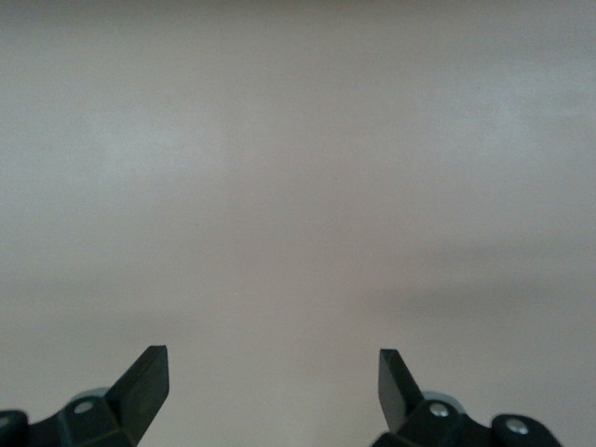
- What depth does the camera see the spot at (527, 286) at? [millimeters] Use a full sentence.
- The estimated depth of the spot at (527, 286) from the camera is 547 mm.
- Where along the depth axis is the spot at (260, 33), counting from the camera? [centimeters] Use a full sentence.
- The camera is separated from the spot at (260, 33) by 51.7 cm.
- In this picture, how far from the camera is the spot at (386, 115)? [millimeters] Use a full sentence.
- From the lens, the spot at (386, 115) is about 526 mm away.
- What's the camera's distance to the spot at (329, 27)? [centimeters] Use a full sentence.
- The range from the camera to the spot at (329, 27) is 51.3 cm.
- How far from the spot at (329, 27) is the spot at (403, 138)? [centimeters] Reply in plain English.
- Straight-line distance, the spot at (403, 138) to the spot at (329, 27): 19.1 cm.
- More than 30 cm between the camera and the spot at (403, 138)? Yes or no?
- yes
